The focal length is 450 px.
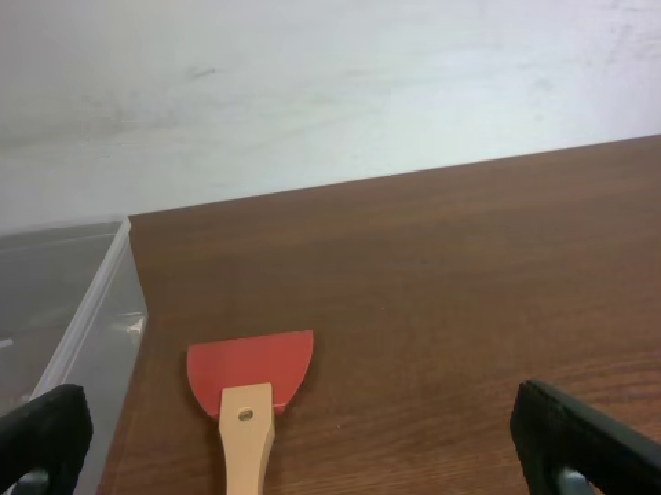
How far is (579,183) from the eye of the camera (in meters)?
0.579

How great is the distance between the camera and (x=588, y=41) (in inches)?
24.12

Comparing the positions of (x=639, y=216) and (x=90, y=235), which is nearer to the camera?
(x=90, y=235)

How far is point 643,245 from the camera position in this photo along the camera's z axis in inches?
17.67

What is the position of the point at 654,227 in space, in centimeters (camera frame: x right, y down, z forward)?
(33.2, -2.1, 47.5)

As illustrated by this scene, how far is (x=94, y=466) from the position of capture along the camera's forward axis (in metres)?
0.264

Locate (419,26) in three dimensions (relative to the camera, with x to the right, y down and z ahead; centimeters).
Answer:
(11.1, -27.9, 56.9)

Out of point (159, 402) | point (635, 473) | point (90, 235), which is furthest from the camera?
point (90, 235)

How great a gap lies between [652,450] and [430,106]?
1.968 ft

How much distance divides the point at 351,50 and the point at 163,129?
0.263m

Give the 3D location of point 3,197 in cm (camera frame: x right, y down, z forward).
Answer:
(-44.0, -6.8, 57.1)

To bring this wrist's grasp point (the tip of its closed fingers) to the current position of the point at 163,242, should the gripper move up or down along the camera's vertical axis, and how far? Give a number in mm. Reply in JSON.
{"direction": "up", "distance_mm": 40}

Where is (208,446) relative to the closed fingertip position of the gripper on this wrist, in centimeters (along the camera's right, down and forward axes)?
(-7.3, 9.5, 19.0)

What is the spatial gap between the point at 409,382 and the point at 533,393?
24.0 centimetres

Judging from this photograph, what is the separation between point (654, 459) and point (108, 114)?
0.619m

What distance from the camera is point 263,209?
0.589 m

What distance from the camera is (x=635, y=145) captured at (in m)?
0.672

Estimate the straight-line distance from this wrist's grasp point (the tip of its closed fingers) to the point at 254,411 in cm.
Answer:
21.1

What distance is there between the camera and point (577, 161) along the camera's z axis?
64.0cm

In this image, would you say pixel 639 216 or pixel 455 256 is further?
pixel 639 216

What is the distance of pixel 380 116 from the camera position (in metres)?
0.611

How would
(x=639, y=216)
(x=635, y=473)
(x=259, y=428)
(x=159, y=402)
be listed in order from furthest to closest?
1. (x=639, y=216)
2. (x=159, y=402)
3. (x=259, y=428)
4. (x=635, y=473)

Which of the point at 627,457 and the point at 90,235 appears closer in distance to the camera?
the point at 627,457

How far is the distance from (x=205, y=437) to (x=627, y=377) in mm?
287

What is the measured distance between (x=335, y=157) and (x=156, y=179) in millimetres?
248

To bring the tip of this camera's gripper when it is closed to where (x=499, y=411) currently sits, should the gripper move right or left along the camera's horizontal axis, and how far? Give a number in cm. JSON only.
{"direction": "right", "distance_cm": 11.6}

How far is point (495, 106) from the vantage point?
2.076 ft
